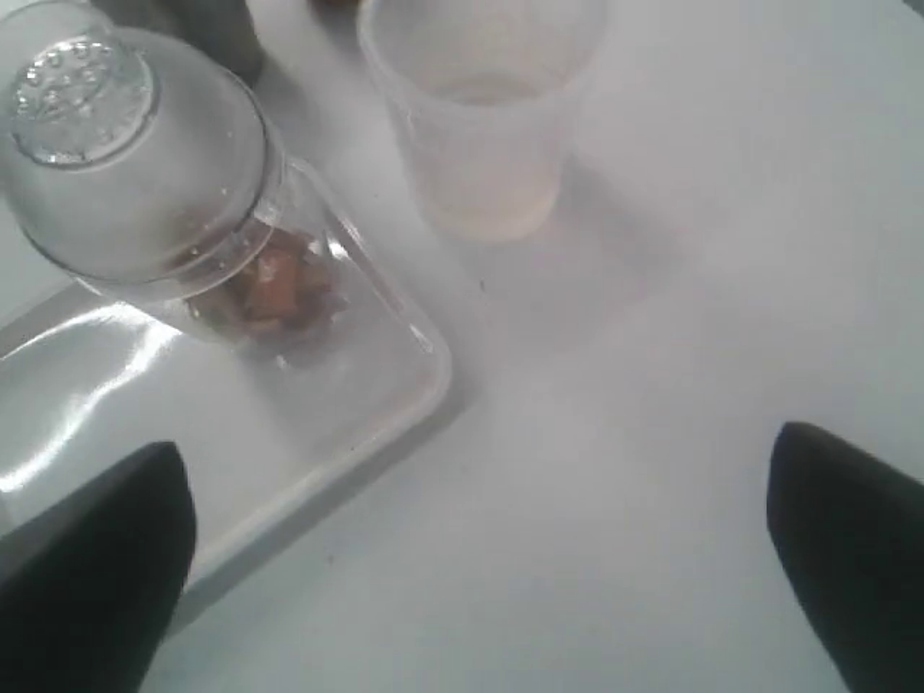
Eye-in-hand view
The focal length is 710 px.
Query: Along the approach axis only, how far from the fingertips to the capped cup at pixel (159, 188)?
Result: ~119 millimeters
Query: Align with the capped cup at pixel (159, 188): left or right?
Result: left
